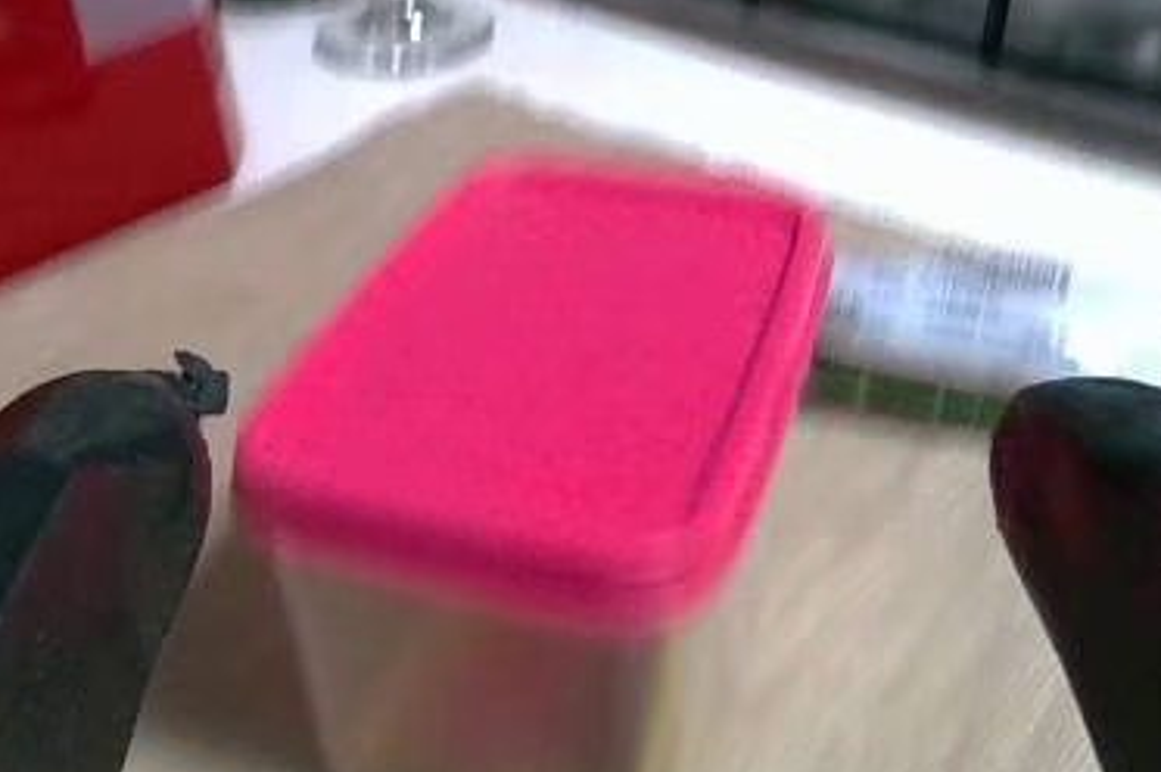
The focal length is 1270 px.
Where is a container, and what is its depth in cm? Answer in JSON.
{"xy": [502, 477], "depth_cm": 15.3}
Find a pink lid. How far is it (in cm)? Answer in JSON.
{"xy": [536, 421], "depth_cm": 16.2}
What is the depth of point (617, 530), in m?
0.144
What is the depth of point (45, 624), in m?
0.069
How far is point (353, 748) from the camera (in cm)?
17.8
